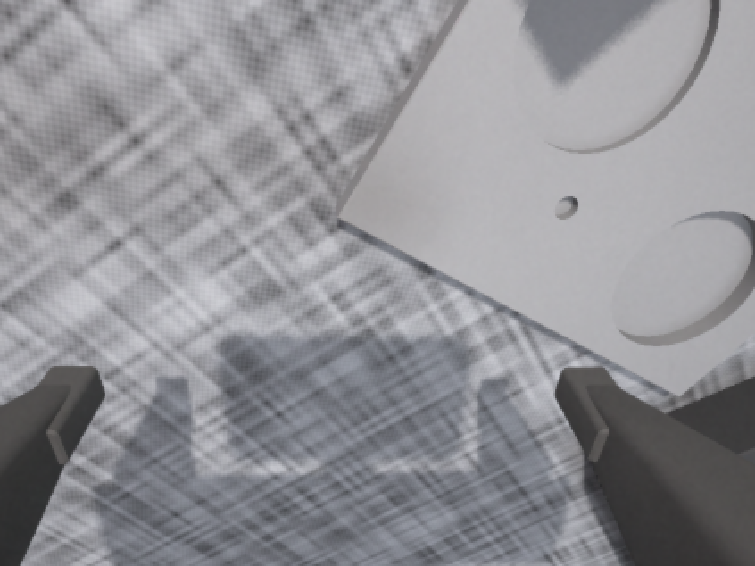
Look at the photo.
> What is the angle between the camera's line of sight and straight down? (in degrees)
31
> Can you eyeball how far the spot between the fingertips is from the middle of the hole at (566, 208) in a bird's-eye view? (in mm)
70
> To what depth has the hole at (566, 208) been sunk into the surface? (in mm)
3
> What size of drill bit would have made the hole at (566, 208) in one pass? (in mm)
7
